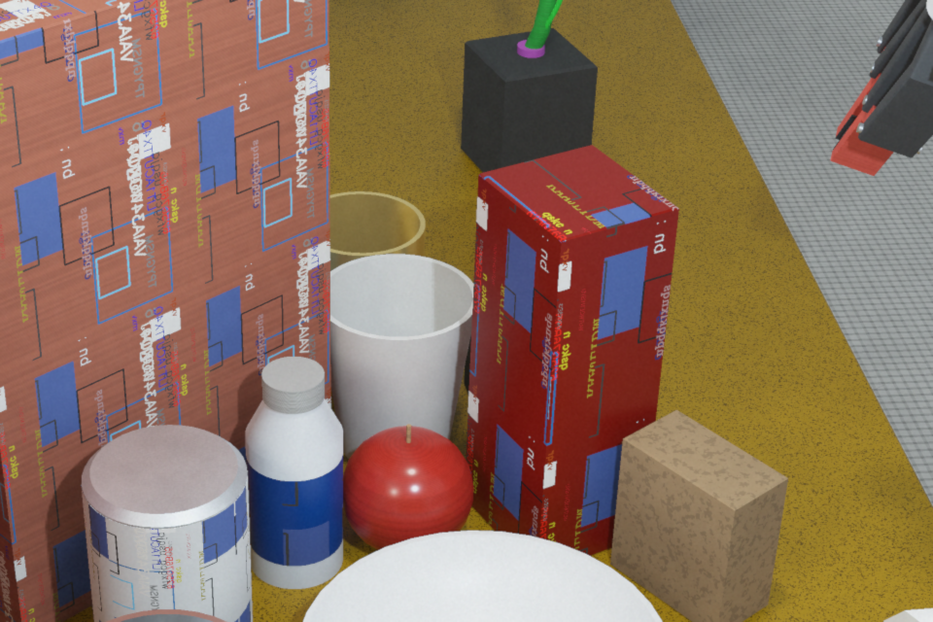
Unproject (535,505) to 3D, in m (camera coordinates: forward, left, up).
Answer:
(0.932, -0.034, -0.098)

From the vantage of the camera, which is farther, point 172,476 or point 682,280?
point 682,280

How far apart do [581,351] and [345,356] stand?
5.82 inches

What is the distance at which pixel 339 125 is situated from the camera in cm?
136.9

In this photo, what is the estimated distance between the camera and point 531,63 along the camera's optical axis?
126.6cm

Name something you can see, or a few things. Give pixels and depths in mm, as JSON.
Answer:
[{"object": "cup", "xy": [397, 366], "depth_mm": 967}]

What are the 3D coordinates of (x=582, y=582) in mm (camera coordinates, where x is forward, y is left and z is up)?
(906, -57, -132)

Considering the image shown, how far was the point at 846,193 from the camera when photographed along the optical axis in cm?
279.3

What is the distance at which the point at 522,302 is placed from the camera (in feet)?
2.920

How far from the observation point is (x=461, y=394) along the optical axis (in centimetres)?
108.5

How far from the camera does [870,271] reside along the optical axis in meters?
2.603

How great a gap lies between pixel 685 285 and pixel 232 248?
0.399 meters

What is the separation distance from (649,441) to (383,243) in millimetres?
269

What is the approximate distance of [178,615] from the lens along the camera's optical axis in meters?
0.781

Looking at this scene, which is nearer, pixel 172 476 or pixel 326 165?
pixel 172 476

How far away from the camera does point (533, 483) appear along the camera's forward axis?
928mm

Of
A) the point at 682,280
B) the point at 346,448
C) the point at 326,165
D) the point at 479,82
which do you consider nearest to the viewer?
the point at 326,165

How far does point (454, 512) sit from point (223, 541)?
0.147 metres
